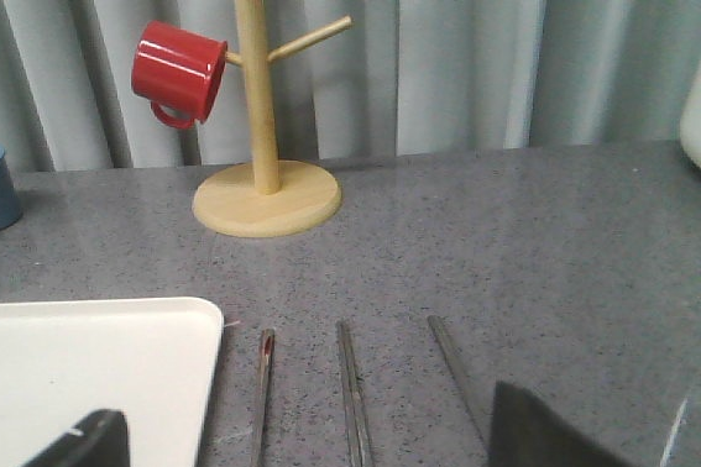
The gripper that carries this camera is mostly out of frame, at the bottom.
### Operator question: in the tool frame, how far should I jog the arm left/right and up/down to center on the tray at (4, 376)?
8.2 inches left and 5.3 inches down.

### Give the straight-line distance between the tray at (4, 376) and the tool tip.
14.4 inches.

